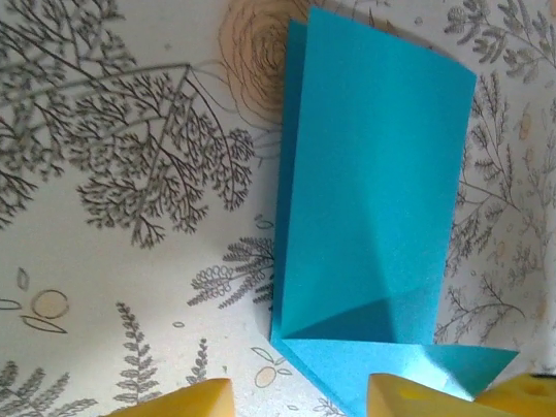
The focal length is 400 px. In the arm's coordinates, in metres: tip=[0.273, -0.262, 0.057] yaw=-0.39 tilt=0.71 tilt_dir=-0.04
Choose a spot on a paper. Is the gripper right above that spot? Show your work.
Paper: at (372, 186)
Spot straight below the gripper: (217, 336)
Offset right in the picture ≈ 0.059 m
Offset up in the picture ≈ 0.043 m
Picture right, in the arm's axes = (cos(yaw), sin(yaw)) = (cos(-0.39), sin(-0.39)) = (0.925, -0.380)
Picture up, in the arm's axes = (-sin(yaw), cos(yaw)) = (0.380, 0.925)
Move = offset right * picture right + offset up * picture up = 0.059 * (0.925, -0.380) + 0.043 * (0.380, 0.925) = (0.071, 0.017) m
Goal = tip + move = (0.273, -0.262) + (0.071, 0.017) = (0.344, -0.245) m
Length of the move = sqrt(0.071^2 + 0.017^2) = 0.073 m
Lined up (within 0.02 m)? 0.073 >= 0.02, so no
